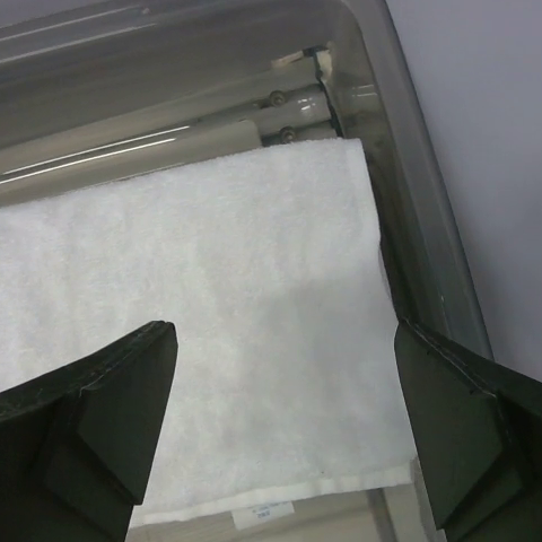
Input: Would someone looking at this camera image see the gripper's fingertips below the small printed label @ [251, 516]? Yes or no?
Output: no
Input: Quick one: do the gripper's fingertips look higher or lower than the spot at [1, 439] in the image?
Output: higher
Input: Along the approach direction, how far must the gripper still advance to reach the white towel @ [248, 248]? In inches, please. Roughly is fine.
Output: 3 inches
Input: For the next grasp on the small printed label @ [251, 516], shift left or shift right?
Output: left
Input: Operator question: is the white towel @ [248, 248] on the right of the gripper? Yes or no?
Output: no
